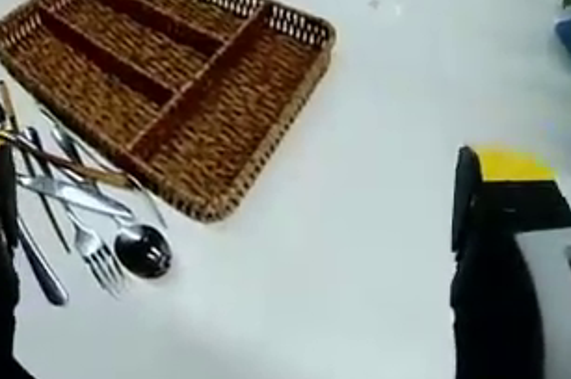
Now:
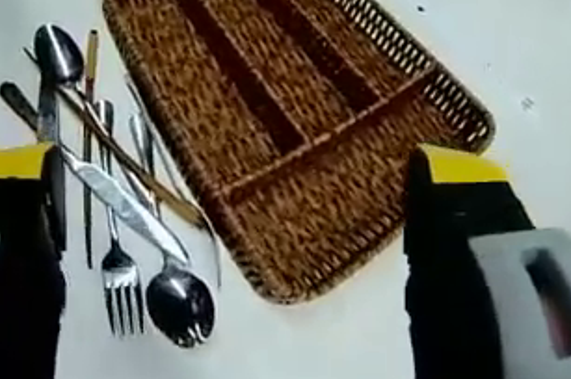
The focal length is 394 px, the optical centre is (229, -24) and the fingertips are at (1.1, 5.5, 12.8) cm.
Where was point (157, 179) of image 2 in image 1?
[86, 165]
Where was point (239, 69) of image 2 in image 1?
[113, 64]
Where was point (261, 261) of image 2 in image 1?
[185, 194]
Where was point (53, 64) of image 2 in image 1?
out of view
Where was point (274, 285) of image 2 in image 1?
[201, 208]
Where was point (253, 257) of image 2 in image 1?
[179, 193]
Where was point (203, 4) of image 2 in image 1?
[72, 28]
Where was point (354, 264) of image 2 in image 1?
[257, 171]
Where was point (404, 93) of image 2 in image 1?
[246, 32]
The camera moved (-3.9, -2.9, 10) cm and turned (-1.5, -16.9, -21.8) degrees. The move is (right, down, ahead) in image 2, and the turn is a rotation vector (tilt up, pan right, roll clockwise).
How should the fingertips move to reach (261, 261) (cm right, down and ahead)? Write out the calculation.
Match in image 1: (185, 194)
Lens distortion: too large to triangulate
Depth by eye ≈ 19.7 cm
Right of the camera ≈ 2.0 cm
Down from the camera ≈ 17.7 cm
From the fingertips = (right, down, depth) − fingertips = (2.0, 17.7, 19.7) − (1.1, 5.5, 12.8) = (0.9, 12.2, 6.9) cm
If I closed now, would that point be between the fingertips? no
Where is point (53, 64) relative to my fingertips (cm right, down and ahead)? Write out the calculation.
Match in image 1: out of view, so can't triangulate
Depth by eye ≈ 33.0 cm
Right of the camera ≈ -16.2 cm
Down from the camera ≈ 8.1 cm
From the fingertips = (right, down, depth) − fingertips = (-16.2, 8.1, 33.0) − (1.1, 5.5, 12.8) = (-17.3, 2.6, 20.2) cm
If I closed now, would that point be between the fingertips? no
